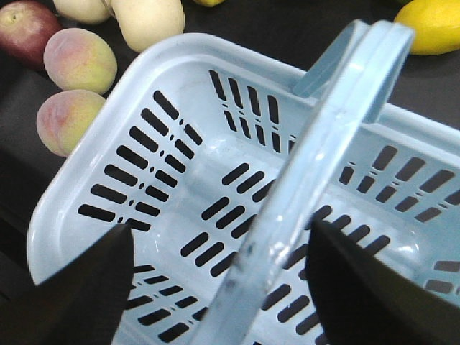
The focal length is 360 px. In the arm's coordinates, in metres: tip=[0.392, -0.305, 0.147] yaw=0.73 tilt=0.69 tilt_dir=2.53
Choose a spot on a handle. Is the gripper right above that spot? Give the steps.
Handle: at (316, 165)
Going straight down, the gripper lands at: (260, 258)
Offset right in the picture: about 0.031 m
Offset up in the picture: about 0.022 m
Picture right, in the arm's axes = (cos(yaw), sin(yaw)) = (cos(0.73), sin(0.73)) = (0.745, 0.667)
Picture up, in the arm's axes = (-sin(yaw), cos(yaw)) = (-0.667, 0.745)
Move = offset right * picture right + offset up * picture up = 0.031 * (0.745, 0.667) + 0.022 * (-0.667, 0.745) = (0.008, 0.037) m
Goal = tip + move = (0.392, -0.305) + (0.008, 0.037) = (0.400, -0.268) m
Distance to move = sqrt(0.008^2 + 0.037^2) = 0.038 m
Lined up (within 0.02 m)? 0.038 >= 0.02, so no
